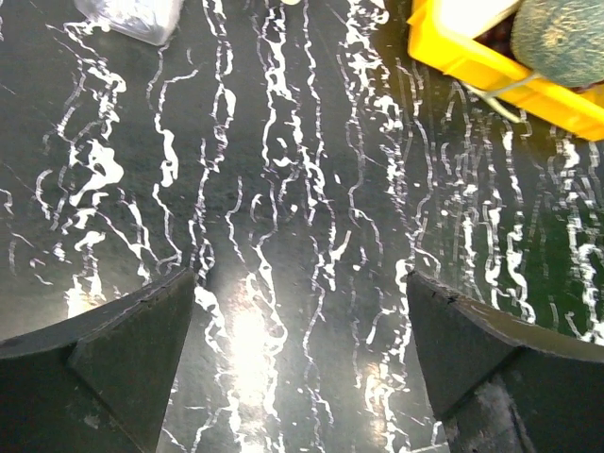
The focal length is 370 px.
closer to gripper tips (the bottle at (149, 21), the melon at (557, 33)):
bottle
